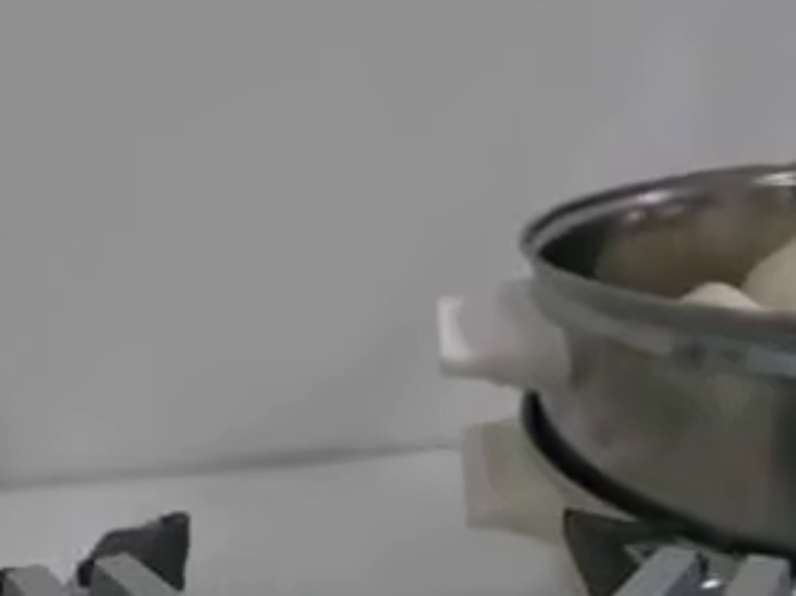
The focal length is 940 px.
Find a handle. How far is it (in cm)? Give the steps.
Position in the image: (503, 343)
Edge pixels: (441, 343), (561, 333)
Size in the image = √((561 - 441)² + (343 - 333)²) = 120 px
True size ≈ 4.2 cm
Depth = focal length · true size / size in the image = 940 · 4.2 / 120 = 32.9 cm
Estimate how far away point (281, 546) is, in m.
0.597
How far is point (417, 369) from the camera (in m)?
0.701
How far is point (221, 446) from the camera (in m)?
0.718
